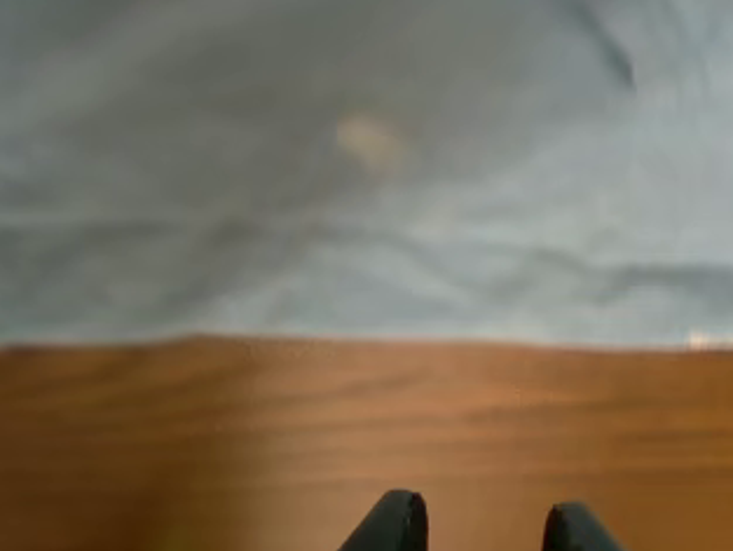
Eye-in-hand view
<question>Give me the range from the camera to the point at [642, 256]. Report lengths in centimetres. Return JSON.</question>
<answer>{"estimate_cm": 20.7}</answer>
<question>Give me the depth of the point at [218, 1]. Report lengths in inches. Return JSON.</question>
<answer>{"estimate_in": 6.7}</answer>
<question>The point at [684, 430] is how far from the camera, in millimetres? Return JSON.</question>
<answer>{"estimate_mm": 258}</answer>
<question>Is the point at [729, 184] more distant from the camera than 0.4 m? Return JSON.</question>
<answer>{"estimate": false}</answer>
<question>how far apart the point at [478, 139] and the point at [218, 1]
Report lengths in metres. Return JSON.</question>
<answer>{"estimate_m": 0.067}</answer>
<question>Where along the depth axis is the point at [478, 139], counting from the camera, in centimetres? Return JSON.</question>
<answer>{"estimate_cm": 18.7}</answer>
